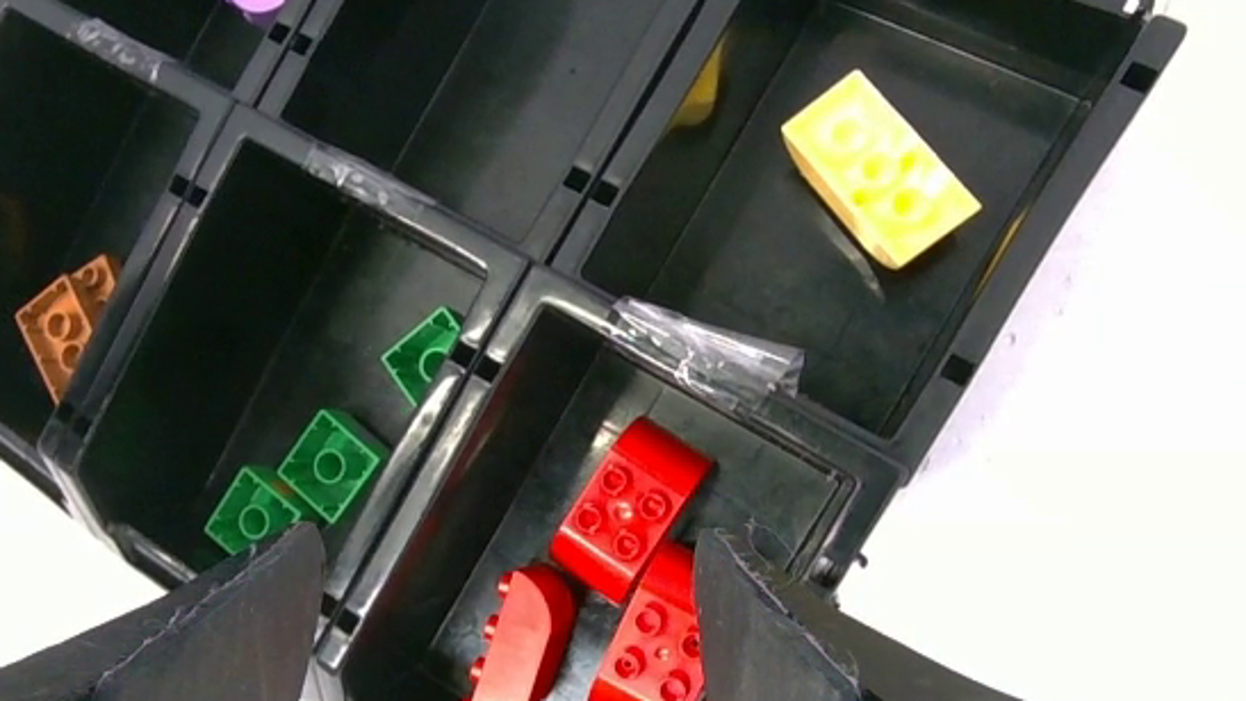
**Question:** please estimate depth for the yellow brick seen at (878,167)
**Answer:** Around 29.8 cm.

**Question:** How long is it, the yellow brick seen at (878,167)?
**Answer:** Around 6.5 cm.

